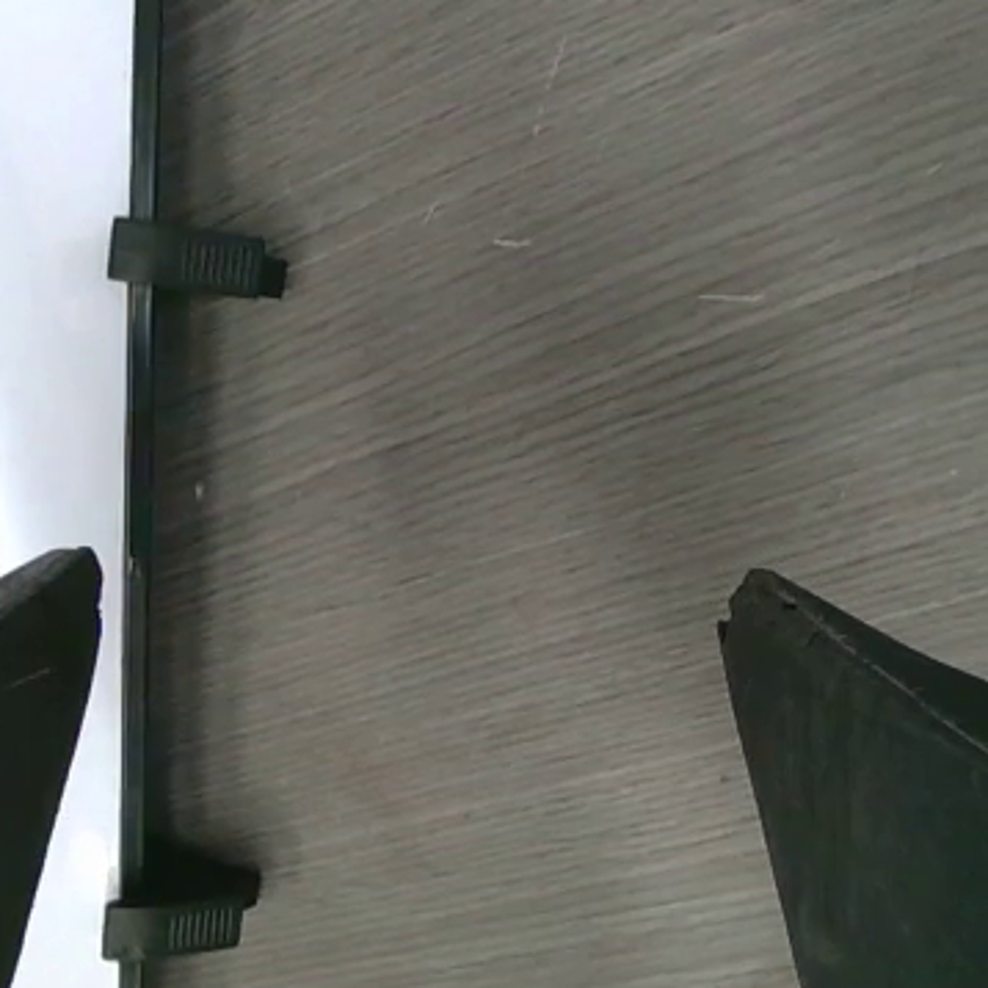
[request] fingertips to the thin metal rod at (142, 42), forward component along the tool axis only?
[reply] About 5.7 in.
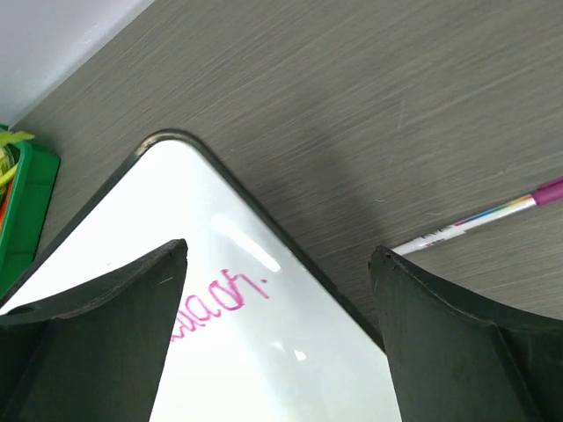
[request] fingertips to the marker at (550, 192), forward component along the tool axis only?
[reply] About 3.5 in.
